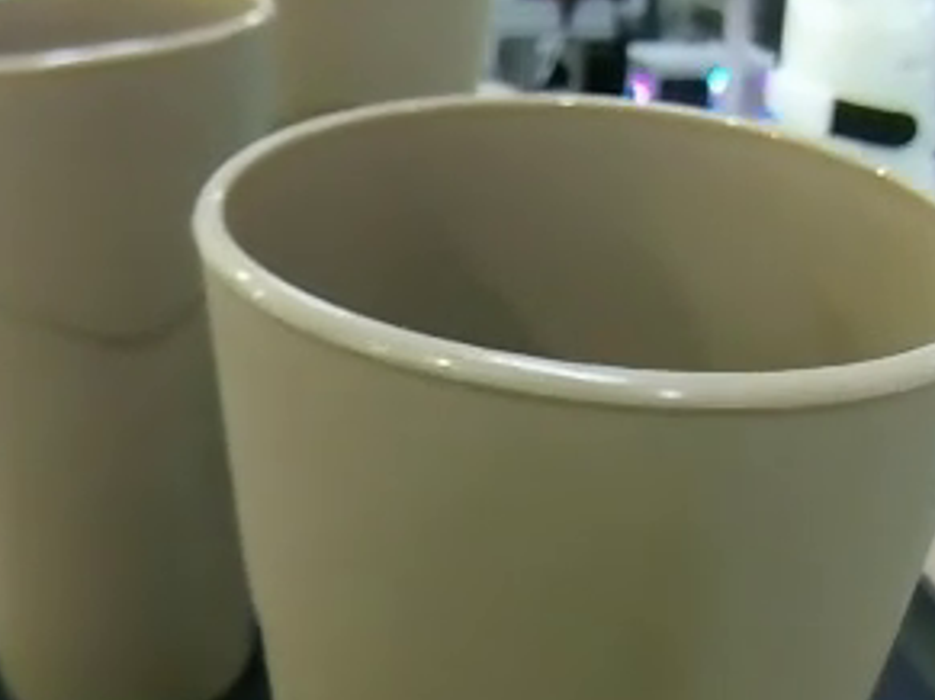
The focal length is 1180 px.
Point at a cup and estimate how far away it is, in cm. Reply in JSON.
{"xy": [596, 415], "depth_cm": 8.6}
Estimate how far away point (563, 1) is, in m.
1.955
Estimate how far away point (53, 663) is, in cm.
25.4
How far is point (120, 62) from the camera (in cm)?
18.0
